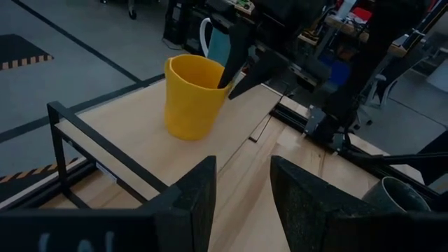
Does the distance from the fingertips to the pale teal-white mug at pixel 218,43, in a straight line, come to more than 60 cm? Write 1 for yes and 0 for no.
0
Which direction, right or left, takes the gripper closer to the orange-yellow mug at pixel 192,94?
left
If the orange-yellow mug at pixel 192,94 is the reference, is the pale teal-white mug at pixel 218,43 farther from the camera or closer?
farther
